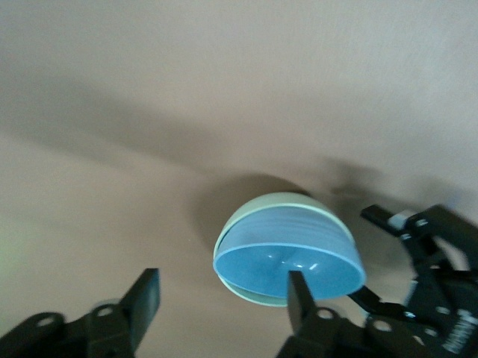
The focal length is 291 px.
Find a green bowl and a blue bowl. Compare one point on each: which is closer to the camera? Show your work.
Green bowl: pixel (272, 200), depth: about 27.1 cm
Blue bowl: pixel (288, 265), depth: about 31.9 cm
Comparison: 27.1 < 31.9
Answer: green bowl
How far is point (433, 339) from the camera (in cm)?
22.2
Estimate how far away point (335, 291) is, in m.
0.283
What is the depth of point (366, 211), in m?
0.267
